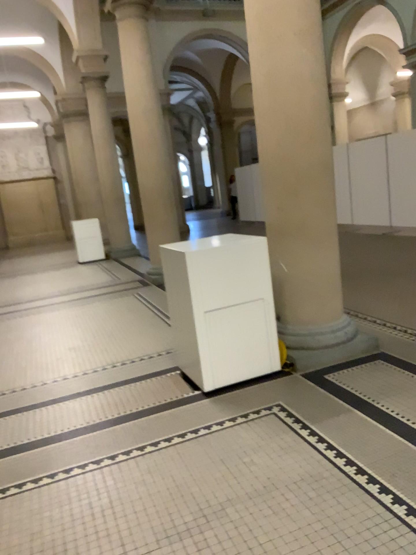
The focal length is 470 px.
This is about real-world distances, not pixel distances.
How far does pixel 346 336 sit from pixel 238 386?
0.93m

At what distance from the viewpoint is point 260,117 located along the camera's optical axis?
10.7 ft

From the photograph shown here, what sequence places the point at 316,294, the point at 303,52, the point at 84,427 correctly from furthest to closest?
the point at 316,294 → the point at 303,52 → the point at 84,427

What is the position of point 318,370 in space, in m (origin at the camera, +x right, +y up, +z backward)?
(0.78, -0.68, -3.33)

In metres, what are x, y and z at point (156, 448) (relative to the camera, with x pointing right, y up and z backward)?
(-0.29, -0.95, -2.56)

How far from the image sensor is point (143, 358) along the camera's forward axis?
13.3ft

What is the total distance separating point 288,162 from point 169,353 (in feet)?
6.20

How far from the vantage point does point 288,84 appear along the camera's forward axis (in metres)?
3.16

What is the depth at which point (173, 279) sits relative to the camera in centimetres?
322

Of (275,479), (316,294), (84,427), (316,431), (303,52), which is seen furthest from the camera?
(316,294)

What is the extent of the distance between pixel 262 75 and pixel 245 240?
1.14 metres

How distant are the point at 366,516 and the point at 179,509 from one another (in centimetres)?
78

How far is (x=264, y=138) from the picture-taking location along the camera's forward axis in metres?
3.29

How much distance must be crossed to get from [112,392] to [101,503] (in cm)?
125

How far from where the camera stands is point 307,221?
3.33 m

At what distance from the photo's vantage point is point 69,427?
9.67 feet

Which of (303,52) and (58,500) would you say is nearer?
(58,500)

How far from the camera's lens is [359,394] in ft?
9.41

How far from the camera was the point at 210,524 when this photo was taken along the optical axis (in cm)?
193

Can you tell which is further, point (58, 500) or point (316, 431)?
point (316, 431)

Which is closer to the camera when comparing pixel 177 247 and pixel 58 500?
pixel 58 500

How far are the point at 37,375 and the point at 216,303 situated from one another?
1.83m

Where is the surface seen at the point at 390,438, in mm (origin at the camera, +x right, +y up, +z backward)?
(930, -832, -2396)
